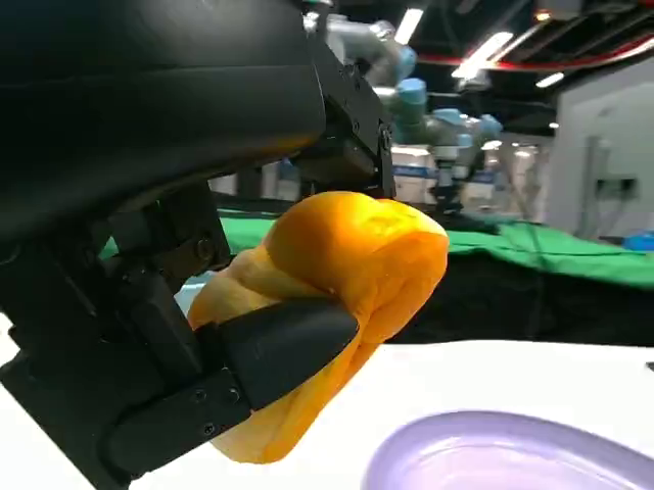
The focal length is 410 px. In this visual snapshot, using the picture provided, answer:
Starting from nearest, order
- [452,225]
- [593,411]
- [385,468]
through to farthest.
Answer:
[385,468] → [593,411] → [452,225]

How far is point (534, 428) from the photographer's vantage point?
0.933 feet

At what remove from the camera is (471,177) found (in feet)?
4.021

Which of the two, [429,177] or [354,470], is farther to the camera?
[429,177]

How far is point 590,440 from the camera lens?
0.268 m

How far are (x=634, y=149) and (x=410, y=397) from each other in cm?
124.1

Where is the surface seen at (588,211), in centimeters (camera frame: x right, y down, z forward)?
(84.1, -11.5, 131.4)

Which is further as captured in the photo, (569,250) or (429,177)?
(429,177)

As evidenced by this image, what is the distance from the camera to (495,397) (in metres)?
0.364

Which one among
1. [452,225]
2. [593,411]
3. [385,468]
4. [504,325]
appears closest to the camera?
[385,468]

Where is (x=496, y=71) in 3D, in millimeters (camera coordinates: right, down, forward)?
(2234, -2400, 5457)

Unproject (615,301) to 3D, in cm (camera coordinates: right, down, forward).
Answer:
(49.8, 9.7, 70.1)

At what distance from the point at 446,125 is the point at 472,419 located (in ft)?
3.231

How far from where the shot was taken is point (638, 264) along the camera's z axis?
0.739 m

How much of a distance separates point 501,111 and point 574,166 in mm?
4611

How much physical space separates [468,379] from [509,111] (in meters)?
5.919

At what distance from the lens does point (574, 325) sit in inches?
27.65

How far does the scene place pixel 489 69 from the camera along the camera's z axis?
5.434 meters

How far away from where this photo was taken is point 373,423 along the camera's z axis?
1.011 feet

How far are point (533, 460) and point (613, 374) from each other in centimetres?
24.4

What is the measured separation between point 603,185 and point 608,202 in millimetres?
59

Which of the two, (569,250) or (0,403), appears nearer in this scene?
(0,403)

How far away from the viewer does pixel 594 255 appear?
2.556 feet
